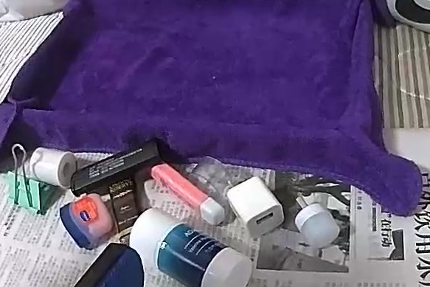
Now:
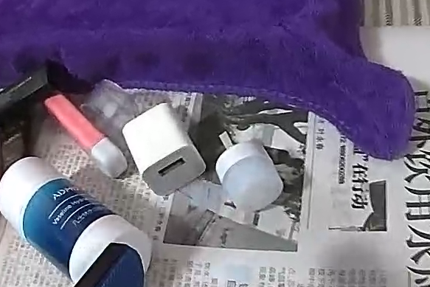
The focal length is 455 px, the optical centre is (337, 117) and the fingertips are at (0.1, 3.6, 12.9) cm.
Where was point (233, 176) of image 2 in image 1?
[308, 226]
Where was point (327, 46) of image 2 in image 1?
[368, 144]
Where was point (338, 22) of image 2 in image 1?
[372, 128]
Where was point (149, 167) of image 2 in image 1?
[250, 218]
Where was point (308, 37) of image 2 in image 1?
[357, 139]
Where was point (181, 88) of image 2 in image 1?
[259, 166]
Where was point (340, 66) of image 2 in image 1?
[376, 157]
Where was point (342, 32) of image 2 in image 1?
[374, 135]
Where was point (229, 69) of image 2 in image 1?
[297, 156]
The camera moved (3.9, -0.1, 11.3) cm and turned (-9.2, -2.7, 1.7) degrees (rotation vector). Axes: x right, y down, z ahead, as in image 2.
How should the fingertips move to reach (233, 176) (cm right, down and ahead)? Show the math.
In image 1: (308, 226)
Lens distortion: small
With the camera's turn undone = (308, 226) rotated by (9.2, 2.7, -1.7) degrees = (332, 151)
Parallax in x = 332 - 233 = 99 px
Pixels from centre = 332 - 337 = -5 px
Depth = (focal length * move right - pixels from centre * move ahead) / parallax = (455 * 3.9 - (-5) * 11.3) / 99 = (1774.5 - (-56.5)) / 99 = 1831 / 99 = 18.5 cm
Right of the camera = (x - centre x) * depth / focal length = (233 - 337) * 18.5 / 455 = -4.2 cm
Down from the camera = (y - centre y) * depth / focal length = (176 - 117) * 18.5 / 455 = 2.4 cm
Offset = (right, down, depth) - fingertips = (-4.2, 2.4, 18.5) - (0.1, 3.6, 12.9) = (-4.3, -1.2, 5.6) cm
Would the fingertips close on that exact spot? no
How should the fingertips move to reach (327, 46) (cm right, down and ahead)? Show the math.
In image 1: (368, 144)
Lens distortion: small
With the camera's turn undone = (368, 144) rotated by (9.2, 2.7, -1.7) degrees = (390, 69)
Parallax in x = 390 - 327 = 63 px
Pixels from centre = 390 - 337 = 53 px
Depth = (focal length * move right - pixels from centre * move ahead) / parallax = (455 * 3.9 - 53 * 11.3) / 63 = (1774.5 - 598.9) / 63 = 1175.6 / 63 = 18.7 cm
Right of the camera = (x - centre x) * depth / focal length = (327 - 337) * 18.7 / 455 = -0.4 cm
Down from the camera = (y - centre y) * depth / focal length = (46 - 117) * 18.7 / 455 = -2.9 cm
Offset = (right, down, depth) - fingertips = (-0.4, -2.9, 18.7) - (0.1, 3.6, 12.9) = (-0.5, -6.5, 5.8) cm
Would the fingertips close on that exact spot? no
